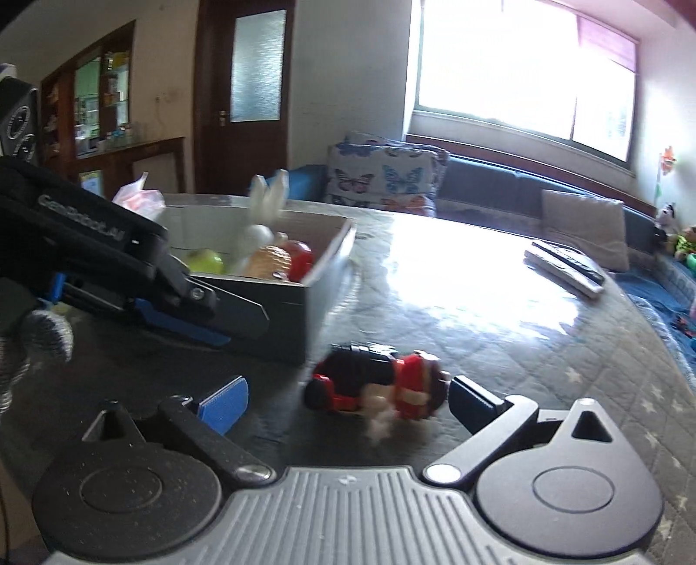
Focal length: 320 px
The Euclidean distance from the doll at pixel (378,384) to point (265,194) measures 28.1 centimetres.
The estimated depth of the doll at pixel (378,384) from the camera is 18.5 centimetres.
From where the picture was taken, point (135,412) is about 19.3 centimetres away.
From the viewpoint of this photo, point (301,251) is 32.9 centimetres away.
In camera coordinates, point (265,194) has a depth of 36.7 centimetres.
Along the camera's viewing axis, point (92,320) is 27.6 centimetres out.
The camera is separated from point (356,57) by 161.1 centimetres.
